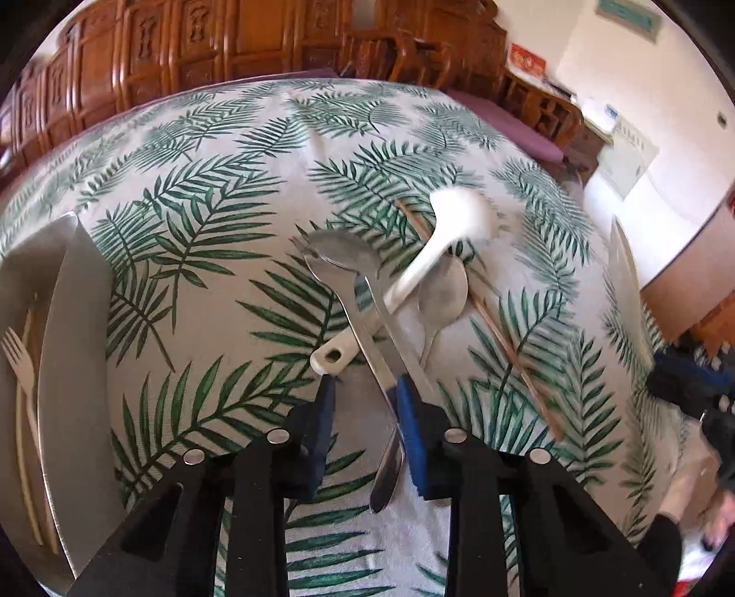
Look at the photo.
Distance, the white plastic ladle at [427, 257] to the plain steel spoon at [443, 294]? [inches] 0.9 in.
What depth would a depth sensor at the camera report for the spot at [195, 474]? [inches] 2.3 in.
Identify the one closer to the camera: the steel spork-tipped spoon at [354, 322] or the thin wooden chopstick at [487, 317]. The steel spork-tipped spoon.
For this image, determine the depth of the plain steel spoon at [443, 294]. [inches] 6.4 in.
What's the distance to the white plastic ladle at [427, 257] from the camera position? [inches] 6.2 in.
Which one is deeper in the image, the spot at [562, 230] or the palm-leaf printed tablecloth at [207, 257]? The spot at [562, 230].
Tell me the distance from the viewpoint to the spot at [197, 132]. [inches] 9.4 in.
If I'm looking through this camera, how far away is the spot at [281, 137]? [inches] 9.6 in.
